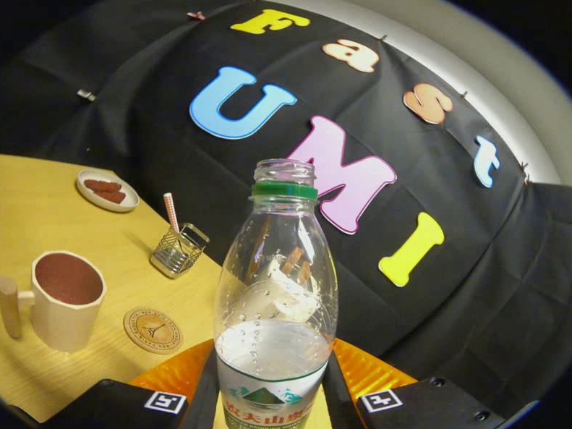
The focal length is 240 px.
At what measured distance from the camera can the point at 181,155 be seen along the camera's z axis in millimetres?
731

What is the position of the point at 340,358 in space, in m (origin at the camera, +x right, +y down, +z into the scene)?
(0.030, 0.084, 0.099)

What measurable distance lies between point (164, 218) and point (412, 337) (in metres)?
1.05

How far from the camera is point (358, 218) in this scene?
2.382ft

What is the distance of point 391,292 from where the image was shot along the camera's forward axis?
0.72 meters

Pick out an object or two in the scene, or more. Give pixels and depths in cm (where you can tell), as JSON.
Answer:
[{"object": "round wooden coaster", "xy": [152, 330], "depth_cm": 24.4}, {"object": "small wire holder", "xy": [178, 248]}, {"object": "white plate", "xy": [106, 190], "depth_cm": 56.9}, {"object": "cream cup", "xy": [63, 300]}, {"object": "clear plastic bottle", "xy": [275, 312]}]

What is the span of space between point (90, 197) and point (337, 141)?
2.492ft

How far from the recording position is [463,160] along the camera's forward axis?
742 mm

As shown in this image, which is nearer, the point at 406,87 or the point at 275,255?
the point at 275,255

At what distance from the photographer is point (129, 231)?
49.6 cm

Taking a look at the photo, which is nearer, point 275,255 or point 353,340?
point 275,255

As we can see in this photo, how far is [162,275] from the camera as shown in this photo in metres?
0.41

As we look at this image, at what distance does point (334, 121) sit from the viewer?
734 millimetres

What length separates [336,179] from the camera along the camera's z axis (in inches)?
28.62

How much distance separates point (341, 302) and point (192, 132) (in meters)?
0.83

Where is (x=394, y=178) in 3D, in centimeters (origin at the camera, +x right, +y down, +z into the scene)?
(36.2, -14.7, 73.2)

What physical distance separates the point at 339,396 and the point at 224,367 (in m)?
0.06

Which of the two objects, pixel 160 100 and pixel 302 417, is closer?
pixel 302 417
